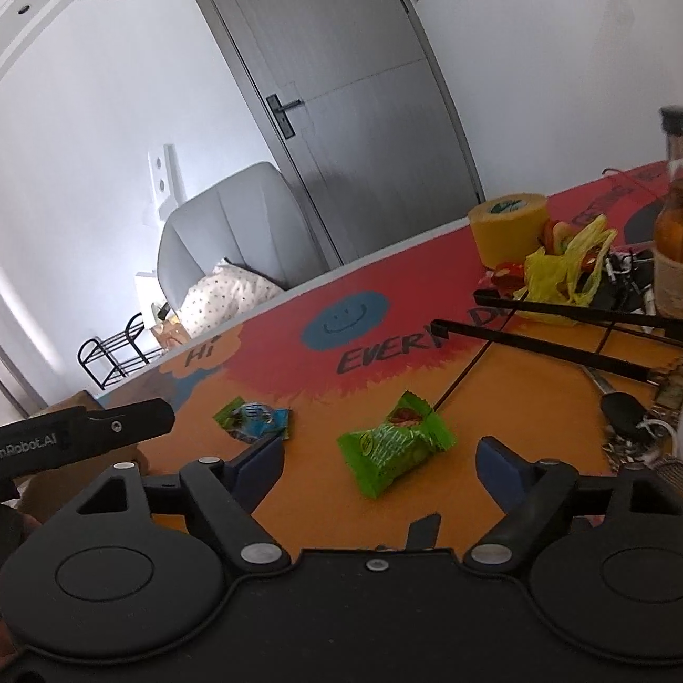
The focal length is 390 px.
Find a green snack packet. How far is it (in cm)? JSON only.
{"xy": [379, 454], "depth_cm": 21.5}
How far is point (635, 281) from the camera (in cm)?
25.0
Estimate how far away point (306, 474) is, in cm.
25.4
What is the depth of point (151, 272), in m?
1.706
